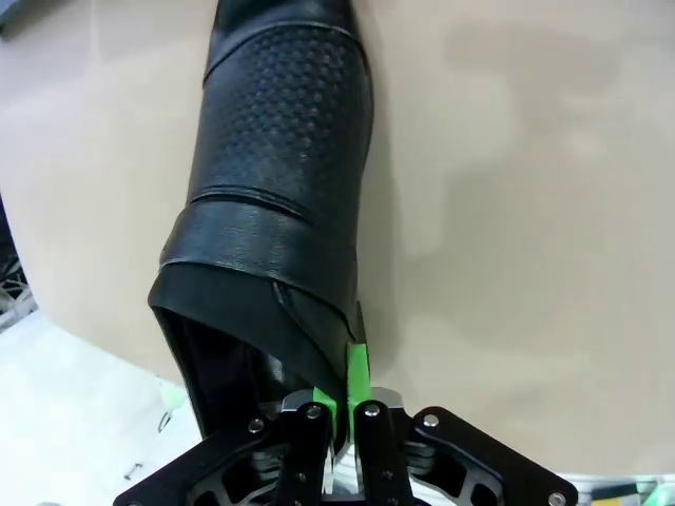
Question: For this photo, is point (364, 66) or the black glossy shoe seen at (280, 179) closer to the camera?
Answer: That would be the black glossy shoe seen at (280, 179).

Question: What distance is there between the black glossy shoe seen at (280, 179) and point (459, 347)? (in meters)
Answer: Close to 0.144 meters.

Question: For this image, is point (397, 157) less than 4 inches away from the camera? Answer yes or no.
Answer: no

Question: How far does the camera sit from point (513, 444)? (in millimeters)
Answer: Point (513, 444) sits about 221 millimeters away.

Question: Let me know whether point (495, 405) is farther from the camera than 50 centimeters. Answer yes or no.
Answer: no

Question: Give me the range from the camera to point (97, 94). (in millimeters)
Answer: About 232 millimeters from the camera.

